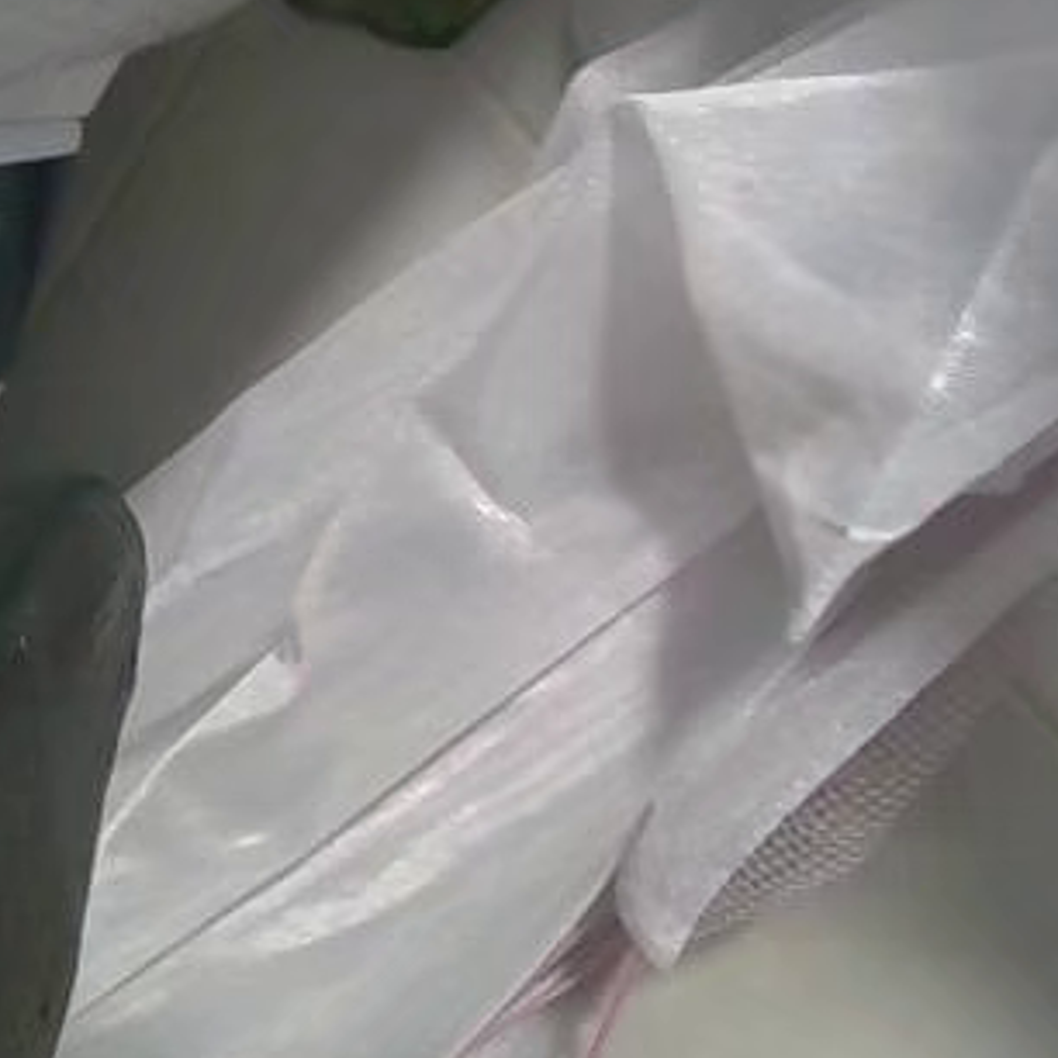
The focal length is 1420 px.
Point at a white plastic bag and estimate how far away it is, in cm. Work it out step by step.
Position in the image: (551, 592)
Endpoints: (554, 162), (988, 628)
Size in the image = √((988 - 554)² + (628 - 162)²) = 637 px
Real size ≈ 14.7 cm
Depth = focal length × real size / size in the image = 1420 × 14.7 / 637 = 32.8 cm
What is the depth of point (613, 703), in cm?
35.1
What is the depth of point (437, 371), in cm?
34.9
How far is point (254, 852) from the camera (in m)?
0.383
